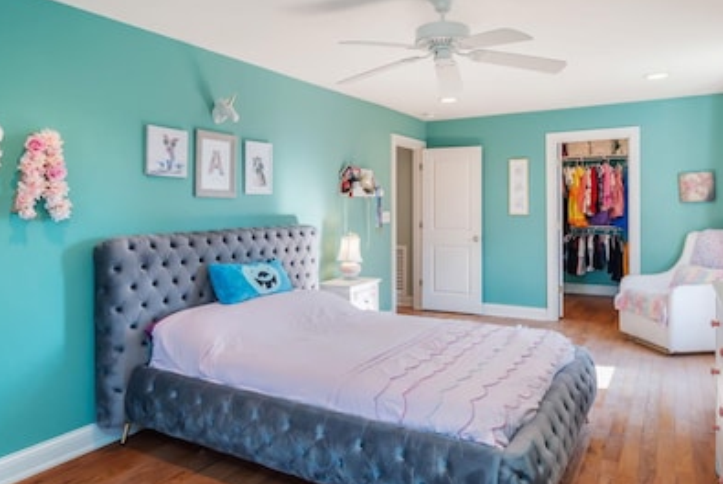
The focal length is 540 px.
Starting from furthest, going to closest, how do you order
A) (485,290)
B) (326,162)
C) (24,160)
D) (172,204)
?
(485,290) → (326,162) → (172,204) → (24,160)

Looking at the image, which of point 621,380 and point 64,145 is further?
point 621,380

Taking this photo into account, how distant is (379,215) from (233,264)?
2.43 meters

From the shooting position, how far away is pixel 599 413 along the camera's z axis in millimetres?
3581

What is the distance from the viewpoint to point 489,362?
271 centimetres

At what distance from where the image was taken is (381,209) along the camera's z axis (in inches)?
226

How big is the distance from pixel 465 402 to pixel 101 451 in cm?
213

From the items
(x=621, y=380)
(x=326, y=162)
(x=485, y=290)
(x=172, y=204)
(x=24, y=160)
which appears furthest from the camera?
(x=485, y=290)

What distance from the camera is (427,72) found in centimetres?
428

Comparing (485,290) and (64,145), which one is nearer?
(64,145)

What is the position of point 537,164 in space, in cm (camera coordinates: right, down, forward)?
(199, -89, 609)

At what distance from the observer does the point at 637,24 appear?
10.3 feet

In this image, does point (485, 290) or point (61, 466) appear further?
point (485, 290)

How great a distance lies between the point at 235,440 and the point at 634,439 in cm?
224

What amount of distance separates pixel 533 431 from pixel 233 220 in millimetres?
2566

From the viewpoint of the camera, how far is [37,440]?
9.39 ft

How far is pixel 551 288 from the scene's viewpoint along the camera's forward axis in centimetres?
614

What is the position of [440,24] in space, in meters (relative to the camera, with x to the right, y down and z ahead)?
(0.39, -1.07, 2.60)

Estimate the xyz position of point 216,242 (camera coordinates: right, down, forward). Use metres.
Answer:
(-0.96, 0.00, 3.61)

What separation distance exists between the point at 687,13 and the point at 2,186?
12.2 ft

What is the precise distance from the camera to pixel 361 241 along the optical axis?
5.54 metres

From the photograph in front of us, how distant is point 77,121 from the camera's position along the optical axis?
2929 mm

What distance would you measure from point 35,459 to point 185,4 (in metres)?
2.48
